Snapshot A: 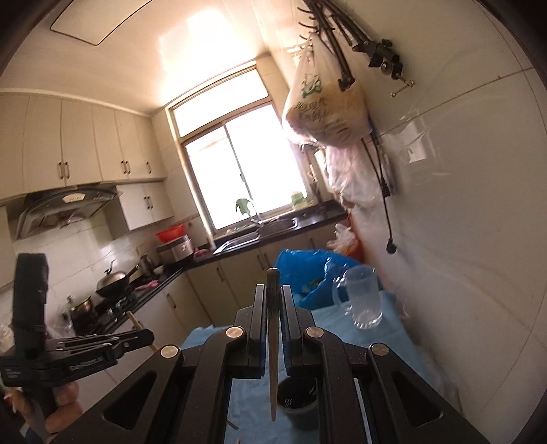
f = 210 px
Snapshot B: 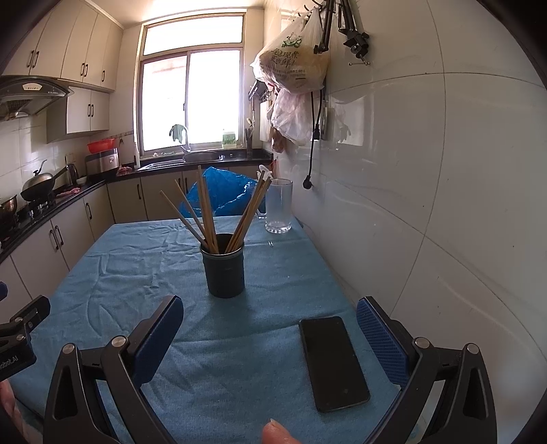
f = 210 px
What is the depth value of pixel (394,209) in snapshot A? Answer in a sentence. Measured from the camera, pixel (394,209) in snapshot A is 1.8 feet away.
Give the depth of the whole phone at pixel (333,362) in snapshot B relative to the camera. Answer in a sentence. The photo places the whole phone at pixel (333,362) in snapshot B at a depth of 0.8 feet.
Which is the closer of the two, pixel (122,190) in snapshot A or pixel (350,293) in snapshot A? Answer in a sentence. Weighing pixel (122,190) in snapshot A against pixel (350,293) in snapshot A for camera distance, the nearer is pixel (350,293) in snapshot A.
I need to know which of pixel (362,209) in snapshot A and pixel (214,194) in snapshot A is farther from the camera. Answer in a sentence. Comparing how far pixel (362,209) in snapshot A and pixel (214,194) in snapshot A are from the camera, the farther is pixel (214,194) in snapshot A.
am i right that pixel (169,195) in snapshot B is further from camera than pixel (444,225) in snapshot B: yes
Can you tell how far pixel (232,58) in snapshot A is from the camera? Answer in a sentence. Measured from the camera, pixel (232,58) in snapshot A is 5.2 feet away.
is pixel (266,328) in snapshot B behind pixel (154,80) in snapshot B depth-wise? no
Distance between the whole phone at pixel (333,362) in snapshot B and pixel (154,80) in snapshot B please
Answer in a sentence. Measured in 3D, the distance from the whole phone at pixel (333,362) in snapshot B to pixel (154,80) in snapshot B is 8.5 feet.
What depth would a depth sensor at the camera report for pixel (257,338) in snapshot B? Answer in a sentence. In camera coordinates, pixel (257,338) in snapshot B has a depth of 1.0 feet.
